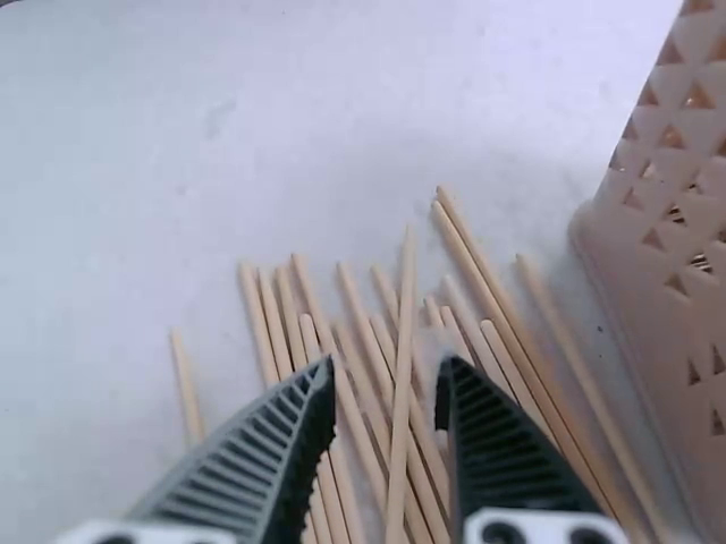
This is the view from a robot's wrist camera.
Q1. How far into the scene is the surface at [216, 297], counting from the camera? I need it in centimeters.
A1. 22.7

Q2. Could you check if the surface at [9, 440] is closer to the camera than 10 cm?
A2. no

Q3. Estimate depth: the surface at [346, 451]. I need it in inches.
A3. 7.6

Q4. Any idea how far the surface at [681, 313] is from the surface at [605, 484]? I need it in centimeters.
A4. 6.7

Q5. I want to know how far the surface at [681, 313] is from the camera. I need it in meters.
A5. 0.151

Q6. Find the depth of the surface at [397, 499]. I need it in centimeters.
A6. 18.2

